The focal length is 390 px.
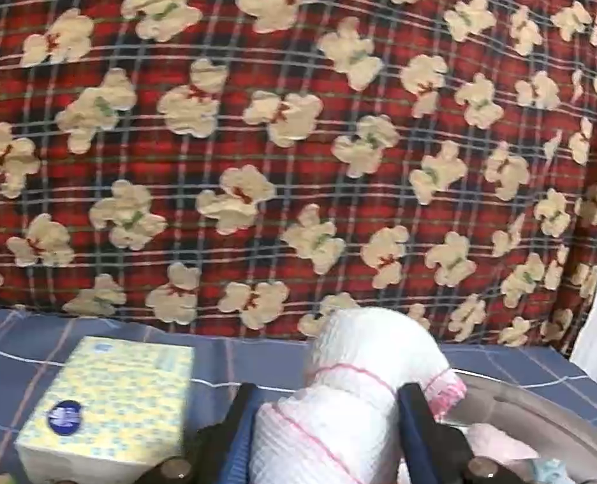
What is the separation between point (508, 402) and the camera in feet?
0.915

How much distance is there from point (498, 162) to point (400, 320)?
1.378 feet

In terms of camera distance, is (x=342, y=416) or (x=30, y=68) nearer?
(x=342, y=416)

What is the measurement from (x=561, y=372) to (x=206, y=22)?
0.638m

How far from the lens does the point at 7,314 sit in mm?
347

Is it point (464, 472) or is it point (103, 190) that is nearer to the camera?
point (464, 472)

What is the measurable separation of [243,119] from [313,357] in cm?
29.7

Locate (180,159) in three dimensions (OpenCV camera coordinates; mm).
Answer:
(-115, -82, 362)

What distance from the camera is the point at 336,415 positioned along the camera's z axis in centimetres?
9.5

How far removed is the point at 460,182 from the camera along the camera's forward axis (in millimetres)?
456

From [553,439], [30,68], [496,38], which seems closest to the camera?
[553,439]

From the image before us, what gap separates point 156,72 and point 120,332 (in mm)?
264

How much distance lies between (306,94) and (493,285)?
14.55 inches

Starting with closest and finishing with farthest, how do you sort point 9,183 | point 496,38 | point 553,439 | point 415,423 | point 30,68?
point 415,423
point 553,439
point 30,68
point 9,183
point 496,38

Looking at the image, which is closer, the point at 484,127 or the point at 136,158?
the point at 136,158

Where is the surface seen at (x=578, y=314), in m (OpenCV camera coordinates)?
(0.476, 0.110, 0.531)

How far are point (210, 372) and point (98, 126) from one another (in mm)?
261

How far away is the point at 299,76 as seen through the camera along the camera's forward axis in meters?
0.370

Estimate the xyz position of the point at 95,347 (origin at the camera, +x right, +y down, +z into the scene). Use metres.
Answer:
(-0.150, 0.072, 0.252)

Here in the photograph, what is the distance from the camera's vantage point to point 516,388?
0.278 metres

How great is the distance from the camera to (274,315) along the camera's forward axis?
0.448 meters

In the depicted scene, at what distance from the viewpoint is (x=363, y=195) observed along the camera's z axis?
0.434 m

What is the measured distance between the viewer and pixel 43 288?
14.16 inches
